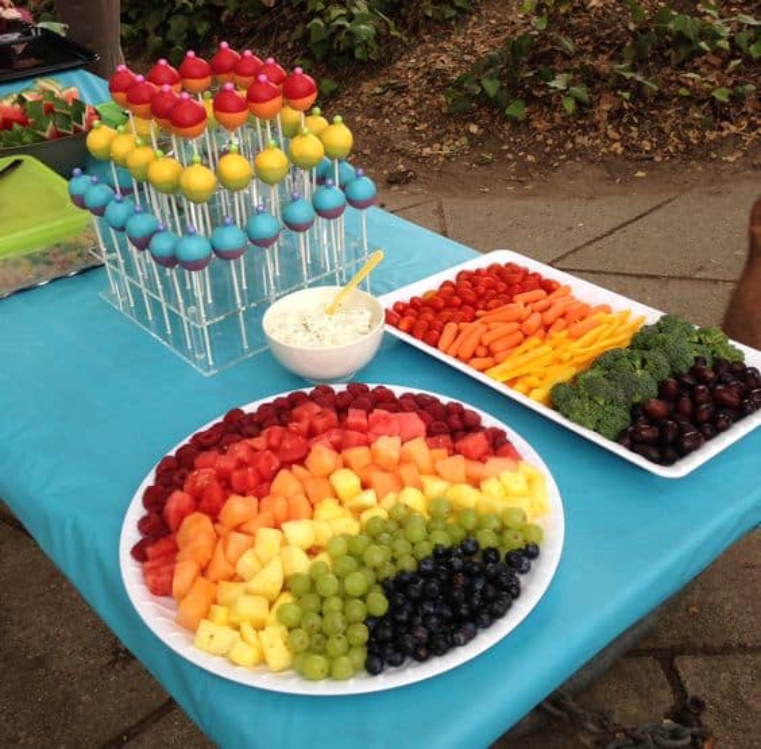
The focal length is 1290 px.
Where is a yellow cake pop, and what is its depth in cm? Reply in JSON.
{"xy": [197, 181], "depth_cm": 138.7}
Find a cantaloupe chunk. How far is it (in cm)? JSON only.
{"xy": [196, 603], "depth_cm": 112.9}
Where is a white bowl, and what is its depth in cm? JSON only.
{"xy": [331, 354], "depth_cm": 138.8}
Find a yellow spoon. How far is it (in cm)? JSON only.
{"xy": [355, 281], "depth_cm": 143.9}
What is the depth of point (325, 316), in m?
1.455
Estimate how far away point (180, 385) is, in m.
1.458
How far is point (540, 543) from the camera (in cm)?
119.1
